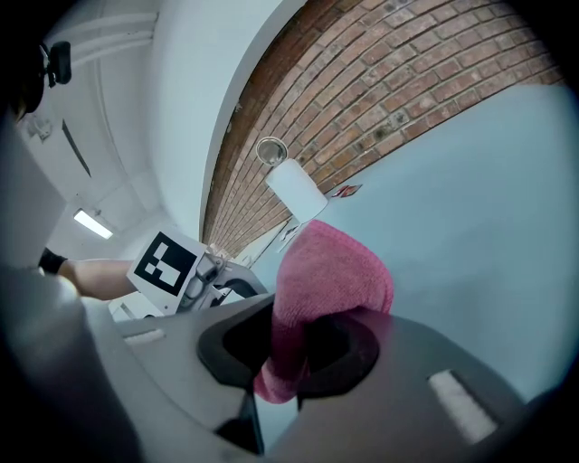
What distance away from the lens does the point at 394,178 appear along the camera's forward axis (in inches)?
10.34

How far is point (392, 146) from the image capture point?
1.294 ft

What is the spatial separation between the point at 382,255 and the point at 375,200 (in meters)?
0.159

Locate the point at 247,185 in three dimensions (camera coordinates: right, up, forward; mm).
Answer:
(-327, 306, 937)

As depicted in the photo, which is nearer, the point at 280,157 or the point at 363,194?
the point at 363,194

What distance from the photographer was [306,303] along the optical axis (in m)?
0.078

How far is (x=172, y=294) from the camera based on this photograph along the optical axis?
10.5 centimetres

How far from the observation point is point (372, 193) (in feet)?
0.966

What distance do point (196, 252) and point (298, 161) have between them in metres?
0.628

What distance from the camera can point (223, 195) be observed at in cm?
118.6

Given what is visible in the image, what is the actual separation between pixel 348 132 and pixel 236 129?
0.631 m

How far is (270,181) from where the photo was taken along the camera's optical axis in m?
0.463

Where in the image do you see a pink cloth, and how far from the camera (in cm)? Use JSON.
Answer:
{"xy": [329, 271], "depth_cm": 8.6}

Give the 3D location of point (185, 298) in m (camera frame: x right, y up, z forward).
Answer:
(-0.128, -0.085, 0.128)

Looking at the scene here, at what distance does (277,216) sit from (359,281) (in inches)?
36.38

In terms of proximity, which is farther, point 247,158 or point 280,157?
point 247,158

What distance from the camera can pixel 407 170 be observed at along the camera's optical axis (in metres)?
0.243

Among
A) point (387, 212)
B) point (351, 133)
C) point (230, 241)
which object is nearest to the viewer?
point (387, 212)
